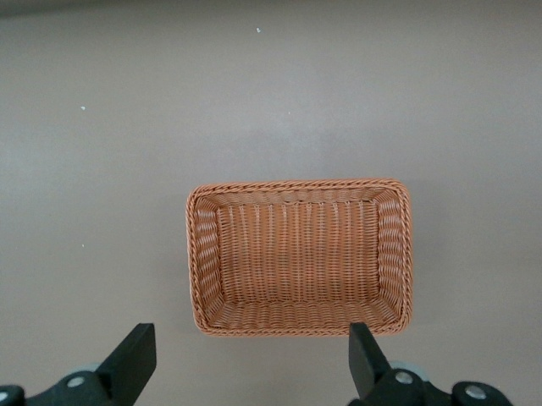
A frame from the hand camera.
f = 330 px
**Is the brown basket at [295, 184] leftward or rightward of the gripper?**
Easy: right.

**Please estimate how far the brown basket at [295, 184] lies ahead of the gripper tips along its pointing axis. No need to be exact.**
About 35 cm, forward only.

